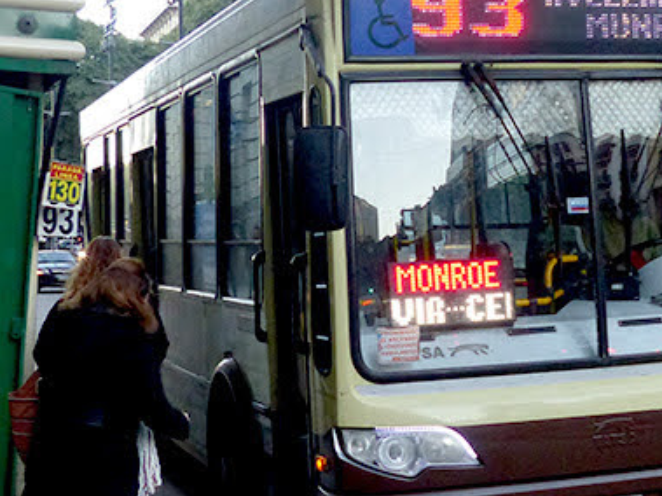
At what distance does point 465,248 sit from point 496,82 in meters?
0.73

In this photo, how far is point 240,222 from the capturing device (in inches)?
300

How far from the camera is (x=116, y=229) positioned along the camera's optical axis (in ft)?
37.5

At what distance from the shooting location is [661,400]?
6070 millimetres

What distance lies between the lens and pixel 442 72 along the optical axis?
20.1 feet

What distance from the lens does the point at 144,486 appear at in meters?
5.34

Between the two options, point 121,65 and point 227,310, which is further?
point 121,65

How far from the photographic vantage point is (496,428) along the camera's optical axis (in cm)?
591

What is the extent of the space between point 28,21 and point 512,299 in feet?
7.44

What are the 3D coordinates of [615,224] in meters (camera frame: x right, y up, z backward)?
(1.23, 0.10, -6.20)

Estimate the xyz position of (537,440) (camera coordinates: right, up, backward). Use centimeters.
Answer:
(85, -80, -595)

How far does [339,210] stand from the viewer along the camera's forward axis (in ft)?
18.8

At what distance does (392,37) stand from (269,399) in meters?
1.91

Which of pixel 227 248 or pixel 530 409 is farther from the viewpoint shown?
pixel 227 248

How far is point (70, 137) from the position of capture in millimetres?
65414

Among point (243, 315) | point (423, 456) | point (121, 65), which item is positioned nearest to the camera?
point (423, 456)

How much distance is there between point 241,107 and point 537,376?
238 centimetres

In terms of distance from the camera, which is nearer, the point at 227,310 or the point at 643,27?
the point at 643,27

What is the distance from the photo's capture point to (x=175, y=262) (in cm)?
934

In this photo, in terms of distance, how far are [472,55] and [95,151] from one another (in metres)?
6.71

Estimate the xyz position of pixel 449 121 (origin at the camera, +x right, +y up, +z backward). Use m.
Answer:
(0.50, 0.54, -6.13)

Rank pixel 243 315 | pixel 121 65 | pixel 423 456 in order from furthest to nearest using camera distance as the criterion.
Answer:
pixel 121 65, pixel 243 315, pixel 423 456

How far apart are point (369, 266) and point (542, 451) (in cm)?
105
